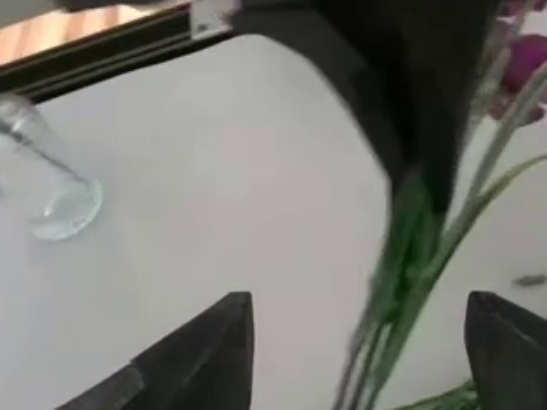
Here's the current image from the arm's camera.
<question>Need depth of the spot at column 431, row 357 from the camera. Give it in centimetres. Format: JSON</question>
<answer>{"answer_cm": 29.9}</answer>
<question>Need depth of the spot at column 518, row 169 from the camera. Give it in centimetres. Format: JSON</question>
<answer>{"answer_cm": 35.4}</answer>
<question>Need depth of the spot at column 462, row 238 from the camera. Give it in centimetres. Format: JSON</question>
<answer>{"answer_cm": 33.6}</answer>
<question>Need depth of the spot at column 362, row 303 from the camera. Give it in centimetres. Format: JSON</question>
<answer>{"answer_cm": 33.1}</answer>
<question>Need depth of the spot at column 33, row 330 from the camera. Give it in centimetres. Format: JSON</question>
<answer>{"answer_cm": 39.6}</answer>
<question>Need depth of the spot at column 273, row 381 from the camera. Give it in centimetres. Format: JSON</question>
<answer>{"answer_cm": 31.9}</answer>
